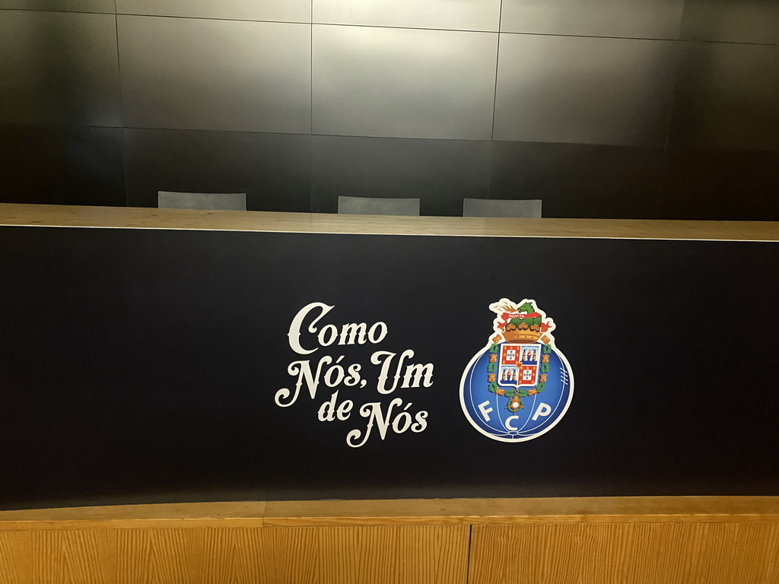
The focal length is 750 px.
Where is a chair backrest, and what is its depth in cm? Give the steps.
Pixel: (201, 200)
Endpoints: (157, 199), (246, 201)
Size in pixels = sqrt((246 - 157)^2 + (201 - 199)^2) = 89 px
True size ≈ 45.3 cm
Distance = focal length * true size / size in pixels = 750 * 45.3 / 89 = 381.7 cm
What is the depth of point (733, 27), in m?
4.639
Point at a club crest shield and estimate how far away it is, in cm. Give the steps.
Pixel: (517, 376)
Endpoints: (508, 442), (528, 299)
Size in pixels = sqrt((528 - 508)^2 + (442 - 299)^2) = 144 px
True size ≈ 40.4 cm
Distance = focal length * true size / size in pixels = 750 * 40.4 / 144 = 210.4 cm
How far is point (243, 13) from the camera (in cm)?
444.7
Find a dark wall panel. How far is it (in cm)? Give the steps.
Pixel: (215, 74)
Endpoints: (122, 67), (310, 83)
Size in pixels = sqrt((310 - 122)^2 + (83 - 67)^2) = 189 px
True size ≈ 114.8 cm
Distance = focal length * true size / size in pixels = 750 * 114.8 / 189 = 455.6 cm
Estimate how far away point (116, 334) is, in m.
2.030
